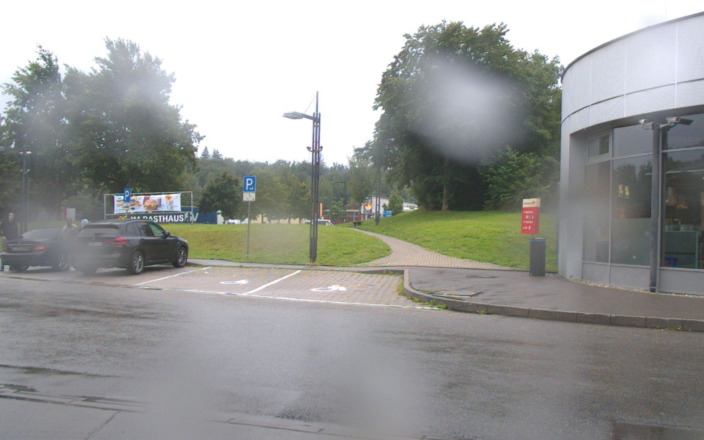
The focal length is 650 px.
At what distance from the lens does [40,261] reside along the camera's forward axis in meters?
21.2

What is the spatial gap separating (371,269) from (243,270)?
4464mm

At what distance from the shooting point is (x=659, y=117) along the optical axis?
13719mm

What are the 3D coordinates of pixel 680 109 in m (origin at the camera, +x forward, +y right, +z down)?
(13.46, 6.92, -2.22)

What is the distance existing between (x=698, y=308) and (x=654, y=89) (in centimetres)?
514

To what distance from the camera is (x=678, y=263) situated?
1392 centimetres

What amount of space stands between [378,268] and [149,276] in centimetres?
693

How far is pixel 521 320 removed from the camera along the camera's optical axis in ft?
33.6

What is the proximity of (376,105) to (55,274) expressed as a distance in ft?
95.6

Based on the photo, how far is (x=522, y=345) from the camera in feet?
26.8

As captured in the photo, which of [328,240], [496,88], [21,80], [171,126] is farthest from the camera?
[21,80]

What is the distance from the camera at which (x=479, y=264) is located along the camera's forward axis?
20.7m

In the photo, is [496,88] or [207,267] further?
[496,88]

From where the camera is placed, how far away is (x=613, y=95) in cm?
1473

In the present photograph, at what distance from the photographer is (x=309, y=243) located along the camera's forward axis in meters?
27.3

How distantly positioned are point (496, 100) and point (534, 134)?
4.18 m

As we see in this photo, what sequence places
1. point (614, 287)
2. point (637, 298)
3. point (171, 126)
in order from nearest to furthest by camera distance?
point (637, 298) → point (614, 287) → point (171, 126)

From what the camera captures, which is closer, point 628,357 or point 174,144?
point 628,357

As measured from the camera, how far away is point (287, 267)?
69.3 ft

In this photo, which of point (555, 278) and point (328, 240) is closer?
point (555, 278)

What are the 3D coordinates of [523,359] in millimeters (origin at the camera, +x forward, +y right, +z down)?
(7476, 1994, 1549)

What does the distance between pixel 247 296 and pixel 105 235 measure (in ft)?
24.1

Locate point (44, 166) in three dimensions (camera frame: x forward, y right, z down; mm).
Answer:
(52538, -24672, -4075)
